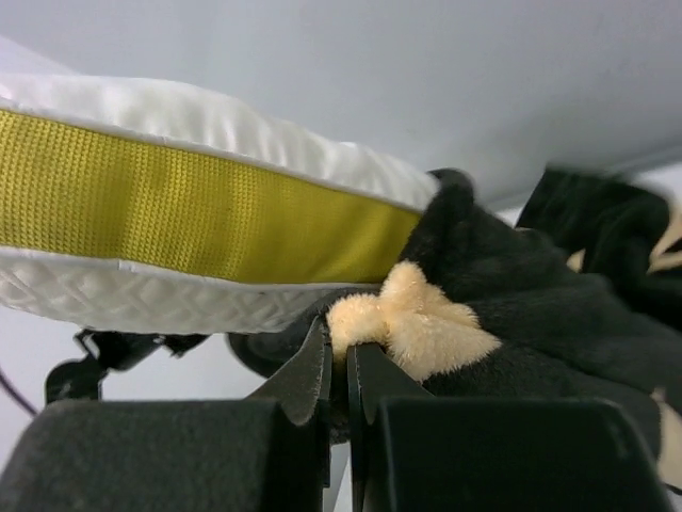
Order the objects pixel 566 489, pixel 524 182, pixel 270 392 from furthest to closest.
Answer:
pixel 524 182
pixel 270 392
pixel 566 489

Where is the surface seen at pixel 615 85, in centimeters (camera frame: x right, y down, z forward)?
(31.5, -20.2, 48.4)

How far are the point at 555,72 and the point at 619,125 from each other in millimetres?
125

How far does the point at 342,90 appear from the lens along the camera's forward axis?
66.5 cm

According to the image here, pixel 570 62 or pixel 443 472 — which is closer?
pixel 443 472

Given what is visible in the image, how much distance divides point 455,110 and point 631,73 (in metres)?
0.22

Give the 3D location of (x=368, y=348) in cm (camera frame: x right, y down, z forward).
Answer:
(0.6, 2.3, 10.8)

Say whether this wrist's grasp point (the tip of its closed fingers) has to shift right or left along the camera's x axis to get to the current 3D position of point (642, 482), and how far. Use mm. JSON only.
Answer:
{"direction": "right", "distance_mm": 24}

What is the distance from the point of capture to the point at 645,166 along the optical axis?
1.781ft

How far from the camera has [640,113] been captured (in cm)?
50.9

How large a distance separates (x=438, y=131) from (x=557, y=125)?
182mm

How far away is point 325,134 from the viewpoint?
0.82 metres

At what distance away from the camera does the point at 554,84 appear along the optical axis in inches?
20.17

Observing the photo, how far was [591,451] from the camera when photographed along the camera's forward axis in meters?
0.03

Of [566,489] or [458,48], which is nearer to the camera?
[566,489]

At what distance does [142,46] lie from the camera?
72.8 cm

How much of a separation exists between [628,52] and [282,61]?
1.491 ft

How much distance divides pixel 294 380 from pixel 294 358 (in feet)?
0.04

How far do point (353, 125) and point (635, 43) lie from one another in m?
0.44

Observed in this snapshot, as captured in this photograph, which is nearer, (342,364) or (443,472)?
(443,472)

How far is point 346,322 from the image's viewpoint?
0.398 ft

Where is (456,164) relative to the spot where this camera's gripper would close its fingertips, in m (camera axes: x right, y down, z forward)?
(0.205, -0.196, 0.619)

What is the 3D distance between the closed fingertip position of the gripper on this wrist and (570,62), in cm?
48.4

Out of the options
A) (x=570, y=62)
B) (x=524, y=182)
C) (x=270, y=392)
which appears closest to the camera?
(x=270, y=392)

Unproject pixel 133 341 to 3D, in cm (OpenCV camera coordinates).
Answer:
(-27.7, 10.8, 54.2)

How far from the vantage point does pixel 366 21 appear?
0.51 m

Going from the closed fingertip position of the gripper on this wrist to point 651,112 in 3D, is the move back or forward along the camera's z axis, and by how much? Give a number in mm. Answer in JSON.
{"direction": "forward", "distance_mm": 353}
